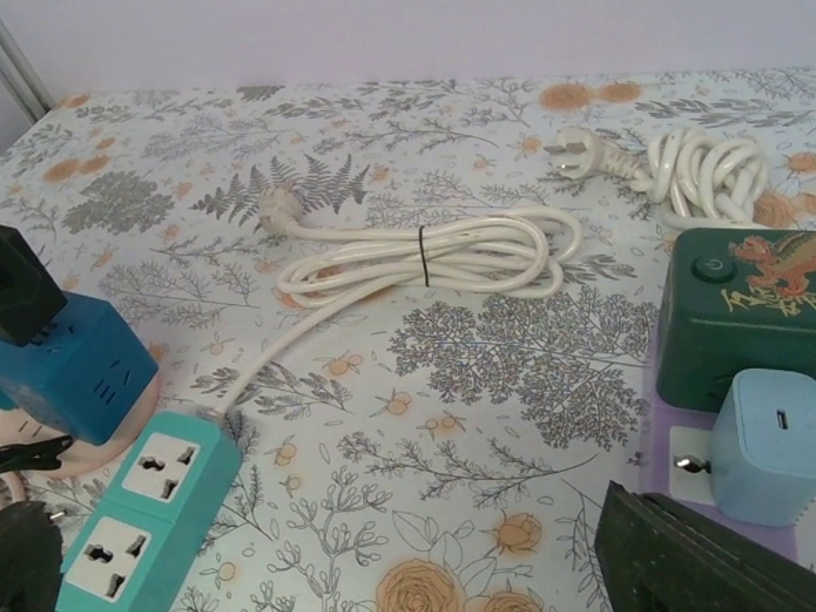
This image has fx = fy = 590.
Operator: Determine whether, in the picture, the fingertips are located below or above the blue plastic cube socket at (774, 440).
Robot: below
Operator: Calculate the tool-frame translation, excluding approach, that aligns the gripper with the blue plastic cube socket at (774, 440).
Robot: 5.8 in to the right, then 2.0 in down
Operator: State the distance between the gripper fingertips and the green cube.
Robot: 7.7 in
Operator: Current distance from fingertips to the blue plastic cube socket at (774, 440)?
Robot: 7.2 in
